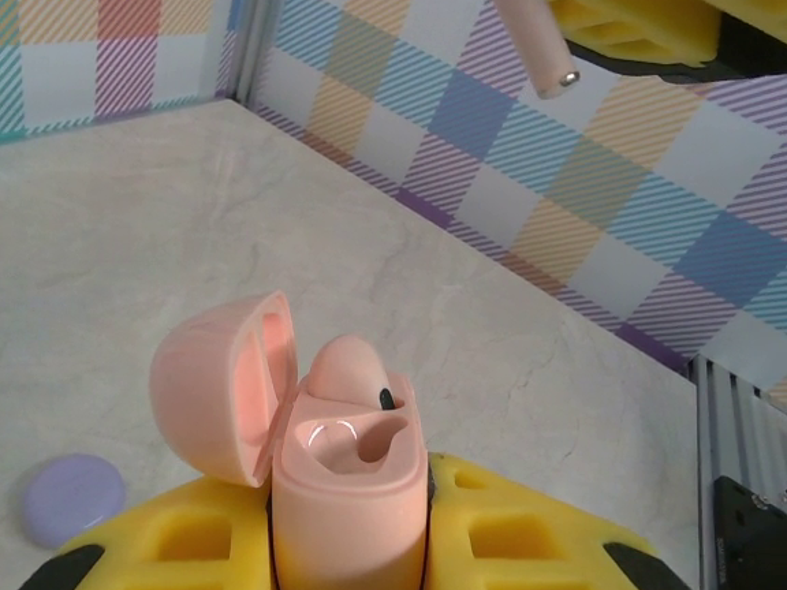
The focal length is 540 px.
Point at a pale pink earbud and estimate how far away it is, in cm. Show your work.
Location: (347, 373)
Edge pixels: (313, 362), (387, 375)
Apparent size = √((387 - 313)² + (375 - 362)²) = 75 px
Actual size ≈ 1.2 cm
Distance = focal length × actual size / apparent size = 540 × 1.2 / 75 = 8.6 cm
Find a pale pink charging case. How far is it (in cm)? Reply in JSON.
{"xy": [235, 414], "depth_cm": 6.4}
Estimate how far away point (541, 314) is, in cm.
60.9
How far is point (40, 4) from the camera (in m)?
0.508
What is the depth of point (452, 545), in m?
0.061
